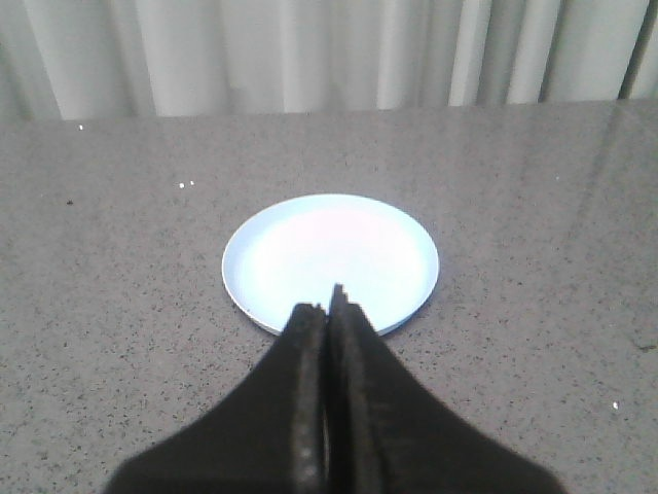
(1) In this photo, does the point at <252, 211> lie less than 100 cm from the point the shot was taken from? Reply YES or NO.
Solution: YES
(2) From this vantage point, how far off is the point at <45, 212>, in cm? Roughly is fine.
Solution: The depth is 52 cm.
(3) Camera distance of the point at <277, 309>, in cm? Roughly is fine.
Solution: The camera is 41 cm from the point at <277, 309>.
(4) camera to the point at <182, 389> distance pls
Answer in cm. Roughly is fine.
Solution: It's roughly 35 cm from the lens.
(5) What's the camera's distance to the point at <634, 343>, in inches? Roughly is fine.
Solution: Somewhere near 15 in.
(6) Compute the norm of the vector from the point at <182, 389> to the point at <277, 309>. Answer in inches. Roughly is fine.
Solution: Roughly 4 in.
